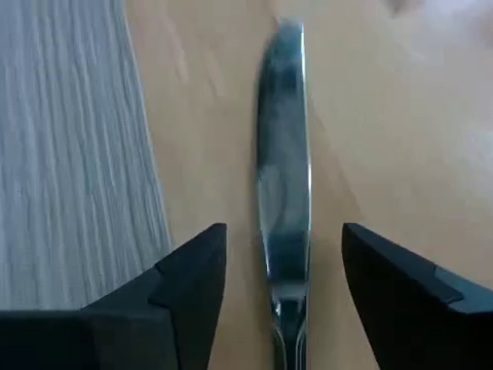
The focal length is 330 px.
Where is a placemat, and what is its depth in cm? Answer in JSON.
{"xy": [32, 144], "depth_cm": 13.7}
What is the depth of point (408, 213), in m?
0.132
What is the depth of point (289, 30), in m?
0.150
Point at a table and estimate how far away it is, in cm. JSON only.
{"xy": [427, 122], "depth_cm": 14.2}
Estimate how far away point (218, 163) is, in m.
0.136
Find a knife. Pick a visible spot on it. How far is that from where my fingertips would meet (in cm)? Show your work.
Where the fingertips would meet: pixel (295, 243), depth ≈ 10.9 cm
Knife: pixel (281, 176), depth ≈ 12.7 cm
Ahead = object depth - fingertip depth = 12.7 - 10.9 = 1.8 cm
Right of the fingertips ≈ -0.3 cm
Down from the fingertips ≈ -2.2 cm
Total distance = √(ahead² + right² + down²) = √(1.8² + (-0.3)² + (-2.2)²) = 2.9 cm
